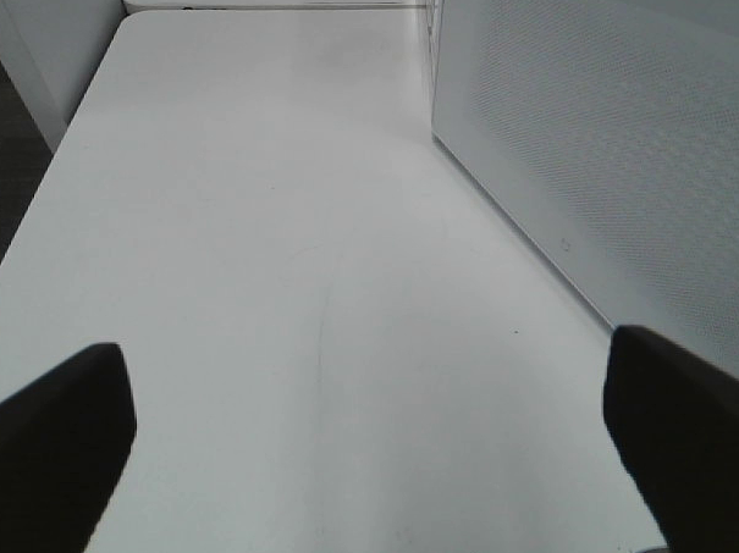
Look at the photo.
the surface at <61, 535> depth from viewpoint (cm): 9.8
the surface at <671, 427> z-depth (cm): 10.2
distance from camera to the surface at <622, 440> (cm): 11.8
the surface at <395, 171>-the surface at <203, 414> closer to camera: surface at <203, 414>
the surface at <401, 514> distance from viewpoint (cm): 34.9
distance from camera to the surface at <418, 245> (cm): 46.9
